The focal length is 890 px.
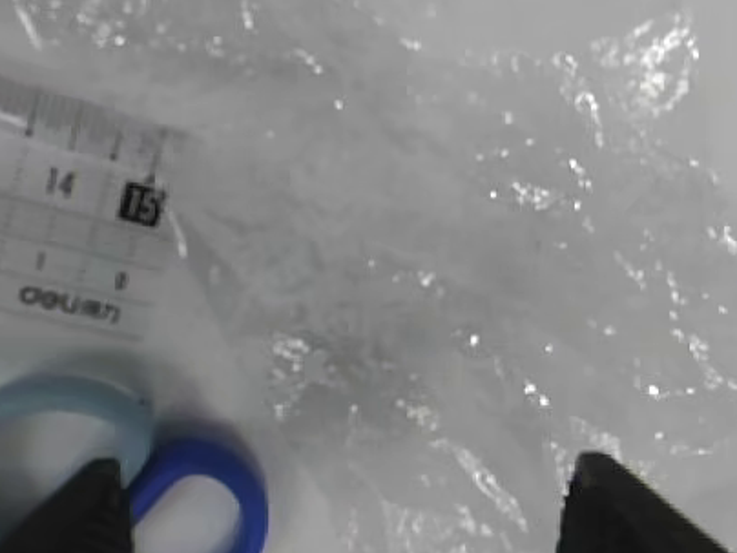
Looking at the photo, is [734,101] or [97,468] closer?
[97,468]

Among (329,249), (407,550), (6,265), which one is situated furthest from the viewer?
(407,550)

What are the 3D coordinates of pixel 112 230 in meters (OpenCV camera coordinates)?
(-0.032, -0.006, 0.113)

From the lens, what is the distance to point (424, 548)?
157 millimetres

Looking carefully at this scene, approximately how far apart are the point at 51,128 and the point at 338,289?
0.05 m

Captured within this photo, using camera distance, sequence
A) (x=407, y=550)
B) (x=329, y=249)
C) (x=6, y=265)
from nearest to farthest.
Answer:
(x=6, y=265) → (x=329, y=249) → (x=407, y=550)

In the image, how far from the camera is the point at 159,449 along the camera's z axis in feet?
0.45

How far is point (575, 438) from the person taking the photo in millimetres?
155

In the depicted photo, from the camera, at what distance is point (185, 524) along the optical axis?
0.478 ft

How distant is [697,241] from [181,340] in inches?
3.29

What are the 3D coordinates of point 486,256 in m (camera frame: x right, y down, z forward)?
(0.018, -0.003, 0.139)

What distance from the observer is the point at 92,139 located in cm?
10.9

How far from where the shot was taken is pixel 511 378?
14.8cm

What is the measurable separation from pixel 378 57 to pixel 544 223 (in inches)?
1.45

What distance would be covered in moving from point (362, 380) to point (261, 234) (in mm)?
30

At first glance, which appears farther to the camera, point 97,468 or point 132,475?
point 132,475

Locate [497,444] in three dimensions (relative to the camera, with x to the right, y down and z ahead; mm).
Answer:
(22, 29, 152)

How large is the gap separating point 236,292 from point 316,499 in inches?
1.57

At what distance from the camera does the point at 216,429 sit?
0.14m

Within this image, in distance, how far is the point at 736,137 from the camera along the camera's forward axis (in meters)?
0.14

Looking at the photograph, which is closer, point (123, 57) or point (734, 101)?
point (123, 57)

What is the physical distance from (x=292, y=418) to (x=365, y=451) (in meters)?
0.01

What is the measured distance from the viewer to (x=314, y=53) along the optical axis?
0.12 metres
